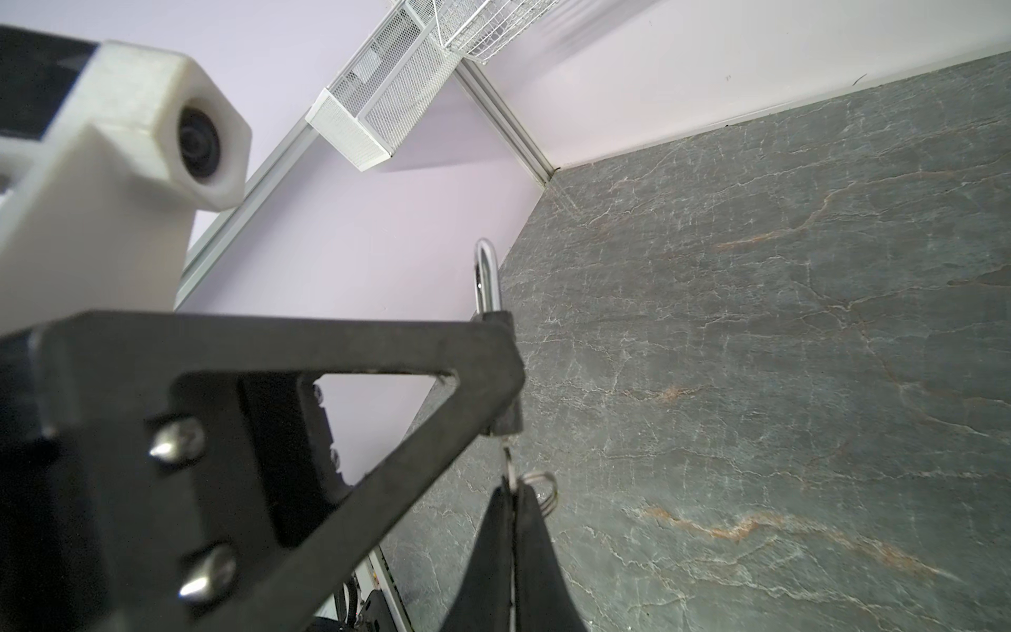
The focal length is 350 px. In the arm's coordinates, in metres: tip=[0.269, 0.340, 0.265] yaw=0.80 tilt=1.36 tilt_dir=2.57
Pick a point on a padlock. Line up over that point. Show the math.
Padlock: at (506, 424)
Where the gripper would land: (507, 506)
Offset right in the image ≈ 0.015 m
Offset up in the image ≈ 0.009 m
Image right, in the arm's axes = (cos(yaw), sin(yaw)) = (cos(0.80), sin(0.80)) = (0.697, 0.717)
Image up, in the arm's axes = (-sin(yaw), cos(yaw)) = (-0.717, 0.697)
Move = offset right · image right + offset up · image up = 0.015 · (0.697, 0.717) + 0.009 · (-0.717, 0.697) = (0.004, 0.017) m
New position = tip + move = (0.269, 0.340) + (0.004, 0.017) = (0.273, 0.357) m
Length of the move = √(0.004² + 0.017²) = 0.017 m
Lined up before moving (within 0.02 m)? 0.017 < 0.02, so yes
